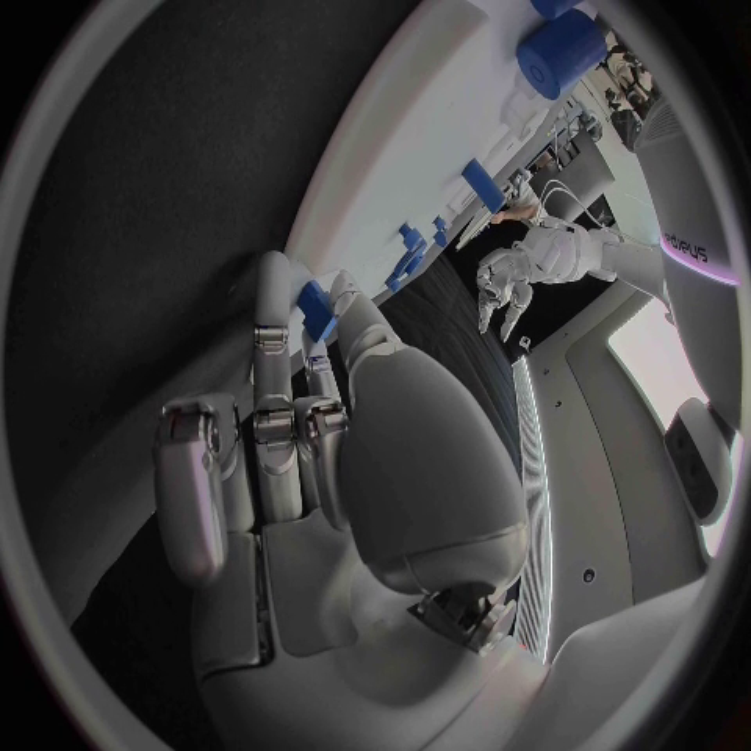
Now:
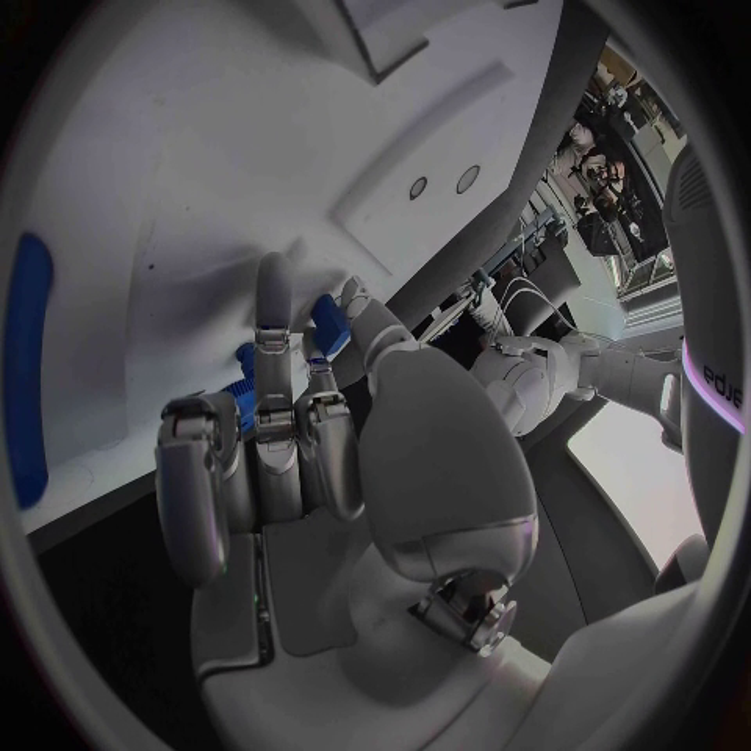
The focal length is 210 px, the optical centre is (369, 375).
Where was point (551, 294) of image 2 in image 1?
[585, 190]
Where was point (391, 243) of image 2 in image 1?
[490, 174]
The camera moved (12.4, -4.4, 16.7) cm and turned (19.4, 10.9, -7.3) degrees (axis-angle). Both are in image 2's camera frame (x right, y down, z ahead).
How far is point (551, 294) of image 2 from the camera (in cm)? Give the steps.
Same point in image 1: (585, 190)
Lens distortion: too large to triangulate
Estimated depth ~ 95.4 cm
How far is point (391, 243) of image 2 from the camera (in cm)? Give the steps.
Same point in image 1: (490, 174)
Lens distortion: too large to triangulate
Estimated depth ~ 12.7 cm
